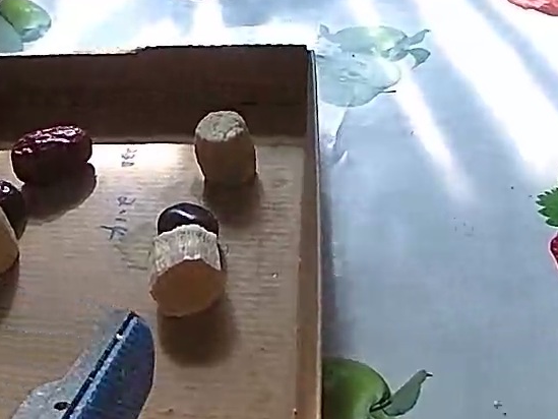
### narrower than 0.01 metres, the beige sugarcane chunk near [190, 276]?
no

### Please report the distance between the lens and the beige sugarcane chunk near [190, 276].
0.233 metres from the camera.

